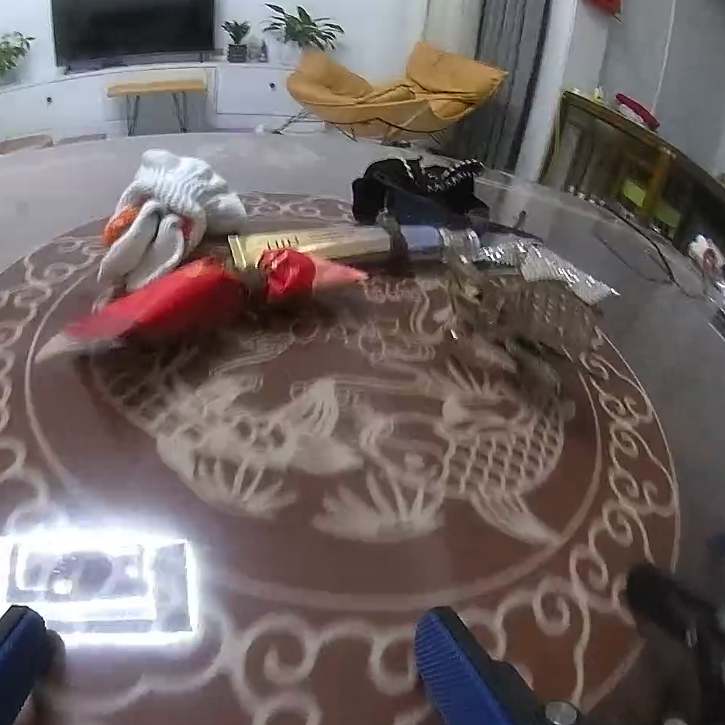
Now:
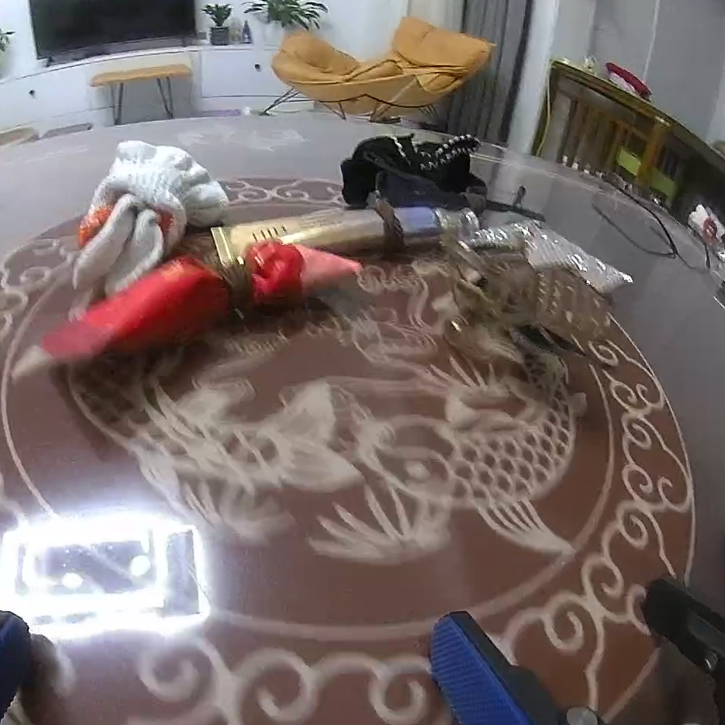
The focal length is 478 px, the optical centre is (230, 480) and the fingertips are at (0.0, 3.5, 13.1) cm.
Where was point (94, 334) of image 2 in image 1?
[115, 326]
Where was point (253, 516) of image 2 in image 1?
[262, 495]
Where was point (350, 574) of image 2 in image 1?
[351, 550]
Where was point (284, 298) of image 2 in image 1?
[295, 302]
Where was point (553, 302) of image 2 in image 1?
[546, 318]
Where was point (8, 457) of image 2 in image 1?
[30, 433]
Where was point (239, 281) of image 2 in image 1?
[254, 284]
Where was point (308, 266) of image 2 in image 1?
[318, 274]
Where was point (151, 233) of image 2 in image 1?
[173, 237]
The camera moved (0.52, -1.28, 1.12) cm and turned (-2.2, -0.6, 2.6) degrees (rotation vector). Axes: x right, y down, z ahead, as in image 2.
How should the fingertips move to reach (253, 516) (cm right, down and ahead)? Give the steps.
In image 1: (262, 495)
Lens distortion: small
Corrected for the turn = (262, 495) rotated by (2.2, 0.6, -2.6) degrees = (267, 475)
Parallax in y = 475 − 516 = -41 px
Pixels from centre = 475 − 480 = -5 px
Depth = (focal length × move down − pixels from centre × move ahead) ÷ parallax = (478 × (-1.28) − (-5) × 1.12) ÷ (-41) = (-611.84 − (-5.6)) ÷ (-41) = -606.24 ÷ (-41) = 14.8 cm
Right of the camera = (x − centre x) × depth ÷ focal length = (253 − 230) × 14.8 ÷ 478 = 0.7 cm
Down from the camera = (y − centre y) × depth ÷ focal length = (516 − 480) × 14.8 ÷ 478 = 1.1 cm
Offset = (right, down, depth) − fingertips = (0.7, 1.1, 14.8) − (0.0, 3.5, 13.1) = (0.7, -2.4, 1.7) cm
Would closing now pinch that exact spot? no
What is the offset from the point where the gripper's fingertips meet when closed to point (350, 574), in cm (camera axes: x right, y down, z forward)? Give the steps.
In image 1: (351, 550)
Lens distortion: small
Corrected for the turn = (351, 550) rotated by (2.2, 0.6, -2.6) degrees = (358, 526)
Parallax in y = 526 − 574 = -48 px
Pixels from centre = 526 − 480 = 46 px
Depth = (focal length × move down − pixels from centre × move ahead) ÷ parallax = (478 × (-1.28) − 46 × 1.12) ÷ (-48) = (-611.84 − 51.52) ÷ (-48) = -663.36 ÷ (-48) = 13.8 cm
Right of the camera ≈ 3.6 cm
Down from the camera ≈ 2.8 cm
Offset = (right, down, depth) − fingertips = (3.6, 2.8, 13.8) − (0.0, 3.5, 13.1) = (3.6, -0.7, 0.7) cm
Would closing now pinch that exact spot? maybe
